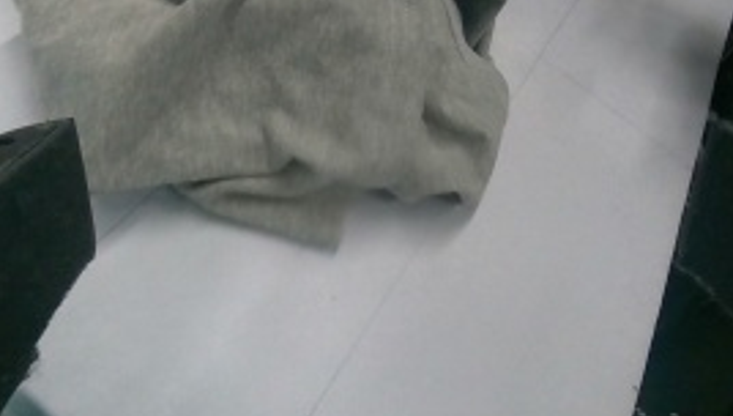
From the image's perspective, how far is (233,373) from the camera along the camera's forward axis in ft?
0.629

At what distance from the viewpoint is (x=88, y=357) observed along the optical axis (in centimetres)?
17.8

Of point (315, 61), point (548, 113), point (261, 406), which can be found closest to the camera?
point (261, 406)

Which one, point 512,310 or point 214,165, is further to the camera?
point 512,310

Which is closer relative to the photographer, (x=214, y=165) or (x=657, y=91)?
(x=214, y=165)

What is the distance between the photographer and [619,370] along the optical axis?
250 mm

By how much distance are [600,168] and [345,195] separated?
0.503 feet

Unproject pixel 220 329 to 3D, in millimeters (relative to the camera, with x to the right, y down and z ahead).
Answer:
(-49, 40, 197)

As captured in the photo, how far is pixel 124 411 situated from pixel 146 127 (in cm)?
8.8

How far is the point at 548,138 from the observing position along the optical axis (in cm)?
30.8

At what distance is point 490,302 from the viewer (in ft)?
0.797

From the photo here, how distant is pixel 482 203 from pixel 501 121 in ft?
0.123

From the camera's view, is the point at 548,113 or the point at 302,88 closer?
the point at 302,88

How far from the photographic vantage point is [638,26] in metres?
0.400

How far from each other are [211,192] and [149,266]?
33 millimetres

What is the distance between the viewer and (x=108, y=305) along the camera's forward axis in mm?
187

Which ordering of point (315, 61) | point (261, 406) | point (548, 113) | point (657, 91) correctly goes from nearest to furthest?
point (261, 406) < point (315, 61) < point (548, 113) < point (657, 91)

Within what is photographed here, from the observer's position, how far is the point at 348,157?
0.692 ft

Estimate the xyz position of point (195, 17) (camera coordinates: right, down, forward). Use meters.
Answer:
(-0.055, -0.062, 0.189)

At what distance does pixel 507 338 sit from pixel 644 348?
6.9cm

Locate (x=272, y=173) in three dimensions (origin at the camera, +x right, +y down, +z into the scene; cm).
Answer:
(-3.5, -1.3, 21.6)

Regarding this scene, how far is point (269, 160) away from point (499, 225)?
0.360 feet

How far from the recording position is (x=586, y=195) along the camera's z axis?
296 millimetres
